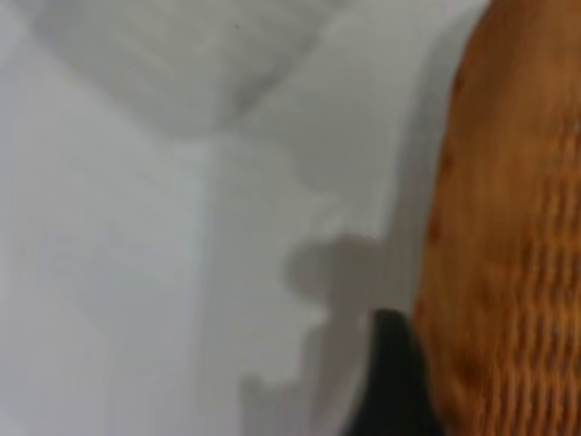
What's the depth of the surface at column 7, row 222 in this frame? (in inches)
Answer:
10.9 inches
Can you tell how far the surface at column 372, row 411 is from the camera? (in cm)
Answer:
8.9 centimeters
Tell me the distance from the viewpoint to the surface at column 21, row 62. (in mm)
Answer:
283 millimeters
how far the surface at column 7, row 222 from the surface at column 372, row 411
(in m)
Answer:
0.244 meters
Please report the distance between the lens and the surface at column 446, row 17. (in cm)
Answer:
26.7 centimeters
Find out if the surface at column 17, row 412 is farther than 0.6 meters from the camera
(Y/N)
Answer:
N
